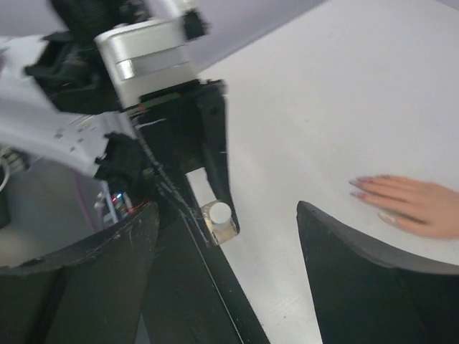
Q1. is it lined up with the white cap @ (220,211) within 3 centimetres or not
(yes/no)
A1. no

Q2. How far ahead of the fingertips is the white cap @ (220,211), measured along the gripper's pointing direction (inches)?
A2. 1.1

